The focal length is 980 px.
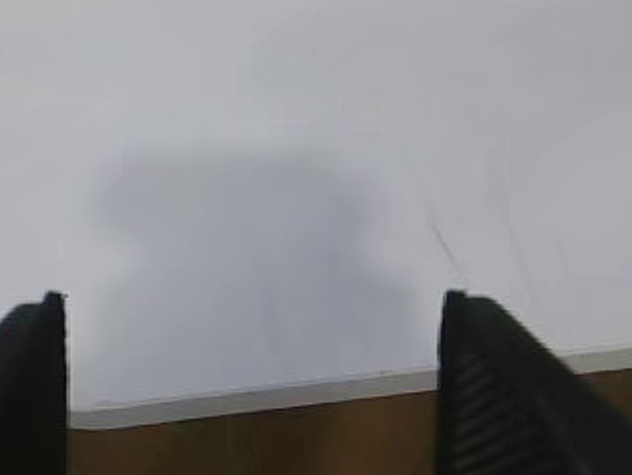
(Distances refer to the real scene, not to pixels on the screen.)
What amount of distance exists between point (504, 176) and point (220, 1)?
0.474ft

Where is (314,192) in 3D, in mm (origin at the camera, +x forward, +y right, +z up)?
(366, 0, 17)

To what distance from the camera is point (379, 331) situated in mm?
338

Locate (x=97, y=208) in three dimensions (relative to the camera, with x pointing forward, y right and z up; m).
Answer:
(0.365, -0.082, 0.011)

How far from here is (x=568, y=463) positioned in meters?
0.085

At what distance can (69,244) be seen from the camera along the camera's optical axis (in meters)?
0.357

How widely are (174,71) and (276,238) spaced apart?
0.299 feet

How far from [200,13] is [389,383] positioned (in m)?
0.181

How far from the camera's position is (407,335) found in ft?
1.106

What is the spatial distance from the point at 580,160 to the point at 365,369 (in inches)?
4.57

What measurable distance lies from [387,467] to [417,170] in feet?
2.384

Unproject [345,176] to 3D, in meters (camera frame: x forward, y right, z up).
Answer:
(0.370, 0.011, 0.023)

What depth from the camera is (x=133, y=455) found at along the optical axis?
1053mm

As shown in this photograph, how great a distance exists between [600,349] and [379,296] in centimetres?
7.3

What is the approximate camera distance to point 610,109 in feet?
1.258

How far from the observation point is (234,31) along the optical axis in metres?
0.409

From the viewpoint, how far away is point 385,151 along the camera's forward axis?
375 millimetres

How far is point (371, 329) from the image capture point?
1.109 feet
